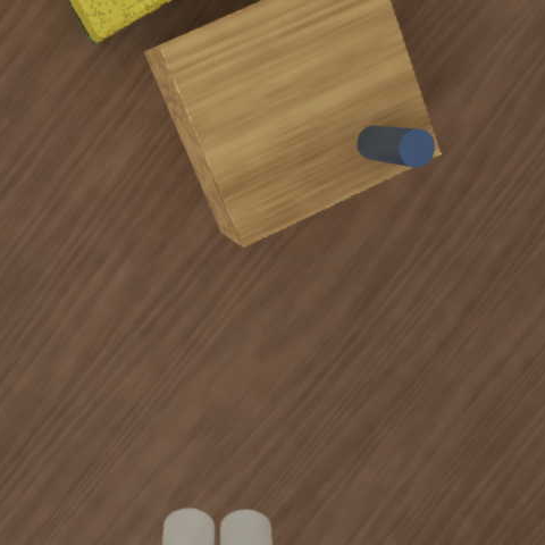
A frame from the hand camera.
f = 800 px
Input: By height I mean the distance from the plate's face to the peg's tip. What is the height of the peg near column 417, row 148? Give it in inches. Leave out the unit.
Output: 1.6
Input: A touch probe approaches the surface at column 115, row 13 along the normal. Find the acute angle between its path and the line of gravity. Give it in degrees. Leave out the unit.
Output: 0
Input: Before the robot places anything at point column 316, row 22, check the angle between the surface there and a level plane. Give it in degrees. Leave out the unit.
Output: 0
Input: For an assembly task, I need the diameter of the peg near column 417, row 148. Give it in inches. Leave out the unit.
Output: 0.6
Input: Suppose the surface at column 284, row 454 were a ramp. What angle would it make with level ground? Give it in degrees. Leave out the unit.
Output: 0
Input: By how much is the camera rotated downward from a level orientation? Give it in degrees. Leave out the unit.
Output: 69
